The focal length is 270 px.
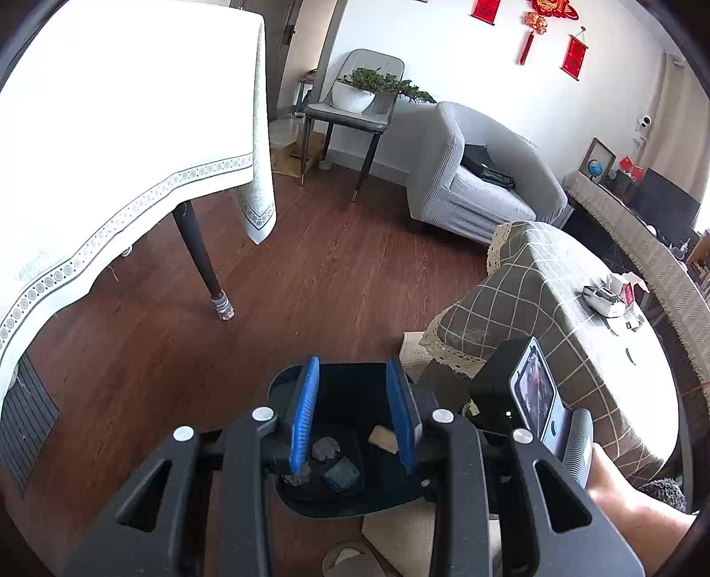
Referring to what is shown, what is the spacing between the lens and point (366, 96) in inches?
42.60

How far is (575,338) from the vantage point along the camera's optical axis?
0.648 ft

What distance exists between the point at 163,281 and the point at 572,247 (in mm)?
1089

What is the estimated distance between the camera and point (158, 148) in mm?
224

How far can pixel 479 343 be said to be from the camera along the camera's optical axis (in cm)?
34.1

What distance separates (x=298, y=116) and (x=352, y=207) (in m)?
2.142

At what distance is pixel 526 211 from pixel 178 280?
143.4cm

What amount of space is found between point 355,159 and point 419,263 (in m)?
0.938

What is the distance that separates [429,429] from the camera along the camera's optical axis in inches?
2.97

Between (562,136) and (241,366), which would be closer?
(241,366)

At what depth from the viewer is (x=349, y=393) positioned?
48.1 centimetres

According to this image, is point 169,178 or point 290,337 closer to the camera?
point 169,178

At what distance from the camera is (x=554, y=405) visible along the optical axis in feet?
0.448

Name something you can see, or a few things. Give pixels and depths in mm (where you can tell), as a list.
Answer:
- blue packet (340, 474): 491 mm
- white tablecloth (111, 147)
- grey checked cloth (554, 289): 244 mm

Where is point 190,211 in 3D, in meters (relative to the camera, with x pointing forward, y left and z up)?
(0.444, 0.315, 0.159)

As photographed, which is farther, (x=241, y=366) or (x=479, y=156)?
(x=479, y=156)

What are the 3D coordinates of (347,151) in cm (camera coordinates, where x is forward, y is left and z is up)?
(161.3, 3.3, 93.2)

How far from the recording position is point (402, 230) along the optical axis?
4.146 ft
